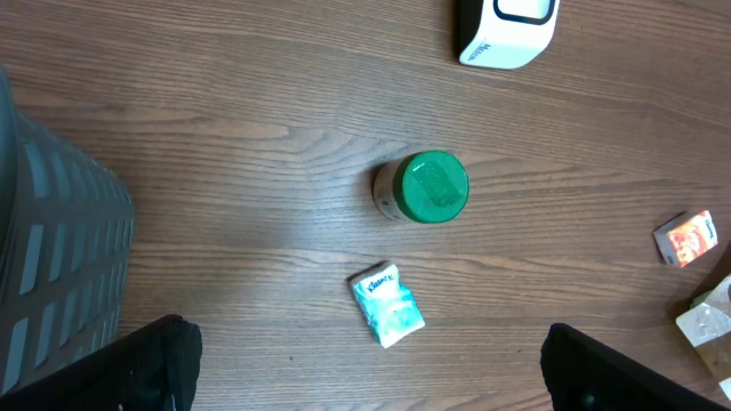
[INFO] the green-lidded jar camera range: 321 mm
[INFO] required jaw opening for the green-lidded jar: 61 mm
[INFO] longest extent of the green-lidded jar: 93 mm
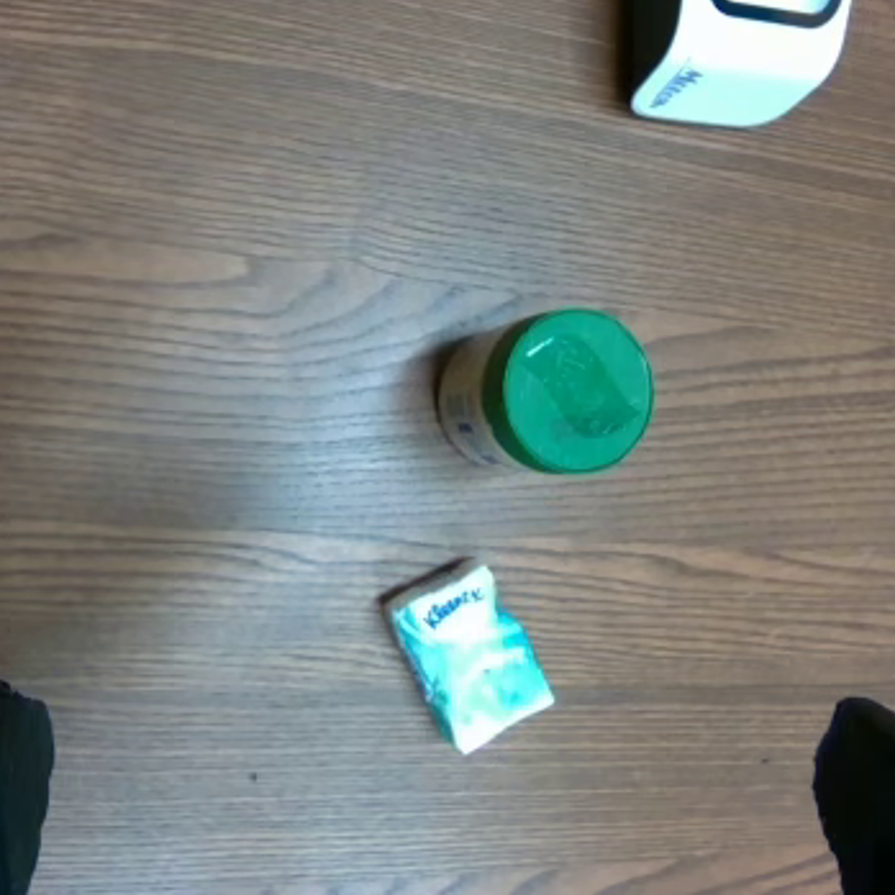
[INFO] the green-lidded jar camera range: 321 mm
